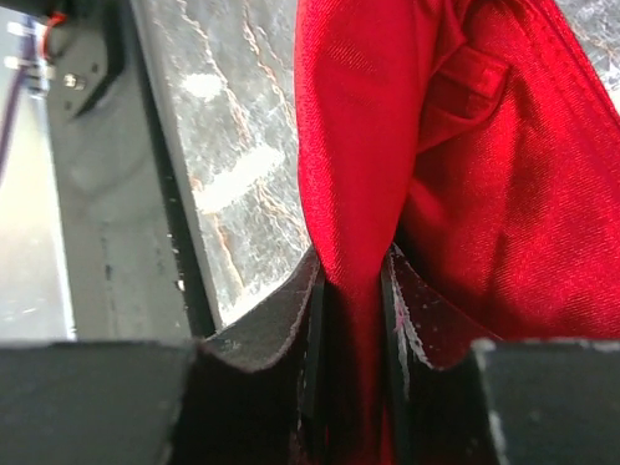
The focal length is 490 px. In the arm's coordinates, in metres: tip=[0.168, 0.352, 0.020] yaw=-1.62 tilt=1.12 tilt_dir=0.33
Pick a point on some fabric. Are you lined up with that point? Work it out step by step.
Fabric: pixel (516, 173)
Spot straight below the gripper: (377, 254)
Error right in the image: about 0.048 m
Error up in the image: about 0.020 m
Image right, in the arm's axes = (cos(yaw), sin(yaw)) = (cos(-1.62), sin(-1.62)) = (-0.049, -0.999)
Image up, in the arm's axes = (-sin(yaw), cos(yaw)) = (0.999, -0.049)
Move = error right * image right + error up * image up = 0.048 * (-0.049, -0.999) + 0.020 * (0.999, -0.049) = (0.018, -0.049) m
Goal = tip + move = (0.168, 0.352) + (0.018, -0.049) = (0.186, 0.303) m
Distance to move = sqrt(0.018^2 + (-0.049)^2) = 0.052 m
Lined up (within 0.02 m)? 0.052 >= 0.02, so no
